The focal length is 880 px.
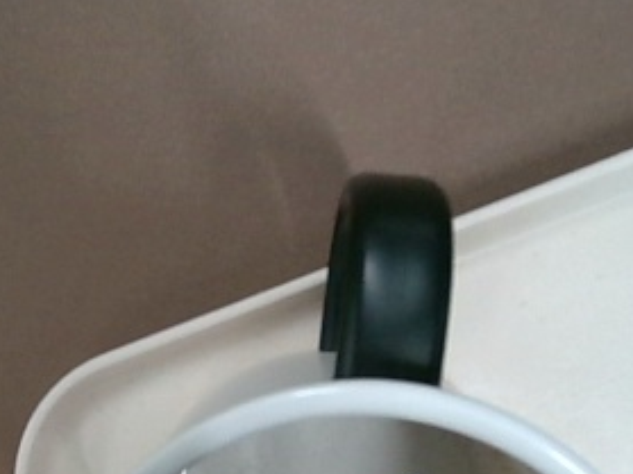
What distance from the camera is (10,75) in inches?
8.12

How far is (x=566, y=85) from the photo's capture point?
0.211 metres

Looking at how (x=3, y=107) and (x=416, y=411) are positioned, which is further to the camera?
(x=3, y=107)

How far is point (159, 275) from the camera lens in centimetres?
20.7

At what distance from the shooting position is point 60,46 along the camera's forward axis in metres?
0.207

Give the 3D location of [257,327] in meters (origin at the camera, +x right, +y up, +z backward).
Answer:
(-0.014, -0.021, -0.202)

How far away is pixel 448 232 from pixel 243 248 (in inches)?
3.17

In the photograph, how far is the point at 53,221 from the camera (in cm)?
20.6

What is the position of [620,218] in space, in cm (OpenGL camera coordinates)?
(6.6, 0.3, -20.8)

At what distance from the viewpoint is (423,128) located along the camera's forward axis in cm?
21.0

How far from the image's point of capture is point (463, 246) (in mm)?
204

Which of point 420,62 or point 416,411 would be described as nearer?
point 416,411

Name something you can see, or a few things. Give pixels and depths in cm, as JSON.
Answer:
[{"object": "black handle", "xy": [389, 280], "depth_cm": 13.2}]

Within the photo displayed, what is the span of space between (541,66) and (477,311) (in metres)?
0.055

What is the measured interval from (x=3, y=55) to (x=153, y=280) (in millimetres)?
64

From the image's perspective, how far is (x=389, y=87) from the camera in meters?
0.210

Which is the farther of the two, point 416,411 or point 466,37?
point 466,37

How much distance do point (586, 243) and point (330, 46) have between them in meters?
0.072
